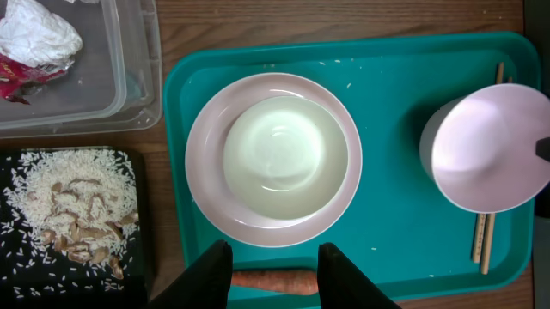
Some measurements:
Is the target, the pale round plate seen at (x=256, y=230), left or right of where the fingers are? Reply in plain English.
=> The pale round plate seen at (x=256, y=230)? left.
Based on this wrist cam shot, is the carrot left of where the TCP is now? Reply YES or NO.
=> NO
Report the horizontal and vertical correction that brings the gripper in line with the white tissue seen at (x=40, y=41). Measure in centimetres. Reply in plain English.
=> Jog 21.4 cm left and 5.4 cm up.
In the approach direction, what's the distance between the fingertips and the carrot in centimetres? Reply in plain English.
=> Still 14.8 cm.
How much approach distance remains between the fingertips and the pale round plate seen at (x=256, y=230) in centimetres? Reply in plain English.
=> I'd say 17.3 cm.
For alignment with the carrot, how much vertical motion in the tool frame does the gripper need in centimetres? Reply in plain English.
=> Shift 19.4 cm down to line up.
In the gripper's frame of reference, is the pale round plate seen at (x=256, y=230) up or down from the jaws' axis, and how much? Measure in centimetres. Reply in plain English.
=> Shift 14.1 cm down.
